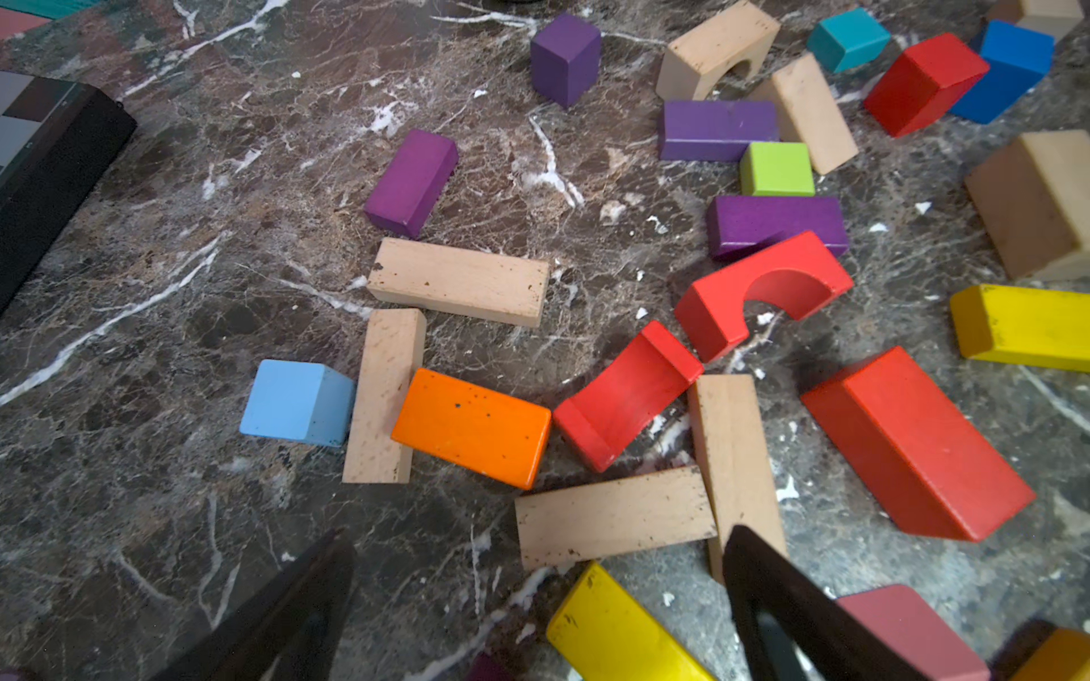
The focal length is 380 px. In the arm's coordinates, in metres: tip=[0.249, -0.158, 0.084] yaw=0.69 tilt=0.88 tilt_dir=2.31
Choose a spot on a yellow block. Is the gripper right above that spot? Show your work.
Yellow block: at (613, 634)
Where the gripper would land: (544, 531)
Gap right in the image ≈ 0.024 m
Gap up in the image ≈ -0.030 m
Image right, in the arm's axes = (cos(yaw), sin(yaw)) = (cos(0.69), sin(0.69)) = (0.771, 0.637)
Image up, in the arm's axes = (-sin(yaw), cos(yaw)) = (-0.637, 0.771)
Move = gap right × image right + gap up × image up = 0.024 × (0.771, 0.637) + (-0.030) × (-0.637, 0.771) = (0.038, -0.008) m
Goal = tip + move = (0.249, -0.158) + (0.038, -0.008) = (0.287, -0.166) m
Length of the move = √(0.038² + (-0.008)²) = 0.039 m
Lined up (within 0.02 m)? 0.039 ≥ 0.02, so no
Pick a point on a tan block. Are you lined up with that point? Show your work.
Tan block: at (613, 515)
Where the gripper would land: (544, 531)
Gap right in the image ≈ 0.026 m
Gap up in the image ≈ 0.005 m
Image right, in the arm's axes = (cos(yaw), sin(yaw)) = (cos(0.69), sin(0.69)) = (0.771, 0.637)
Image up, in the arm's axes = (-sin(yaw), cos(yaw)) = (-0.637, 0.771)
Move = gap right × image right + gap up × image up = 0.026 × (0.771, 0.637) + 0.005 × (-0.637, 0.771) = (0.017, 0.020) m
Goal = tip + move = (0.249, -0.158) + (0.017, 0.020) = (0.266, -0.138) m
Length of the move = √(0.017² + 0.020²) = 0.026 m
Lined up (within 0.02 m)? 0.026 ≥ 0.02, so no
